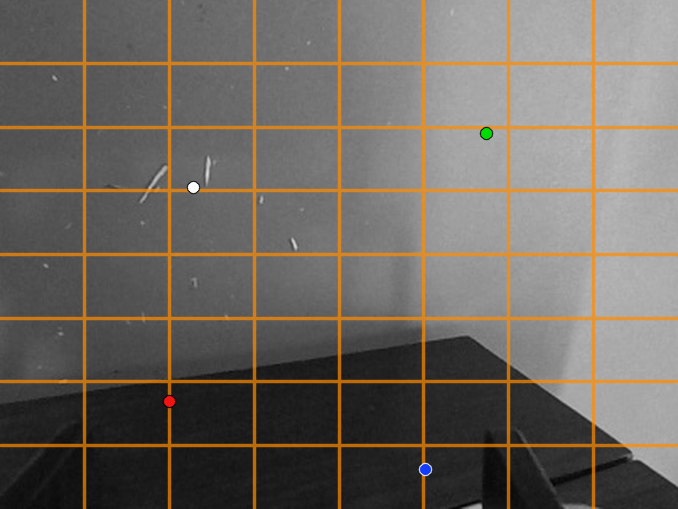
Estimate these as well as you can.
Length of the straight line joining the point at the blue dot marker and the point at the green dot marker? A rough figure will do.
157 mm
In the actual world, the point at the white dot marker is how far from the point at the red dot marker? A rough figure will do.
83 mm
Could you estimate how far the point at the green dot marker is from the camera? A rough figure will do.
305 mm
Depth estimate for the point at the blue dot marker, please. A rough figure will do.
226 mm
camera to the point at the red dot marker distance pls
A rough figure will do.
249 mm
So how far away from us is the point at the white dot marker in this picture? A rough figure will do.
249 mm
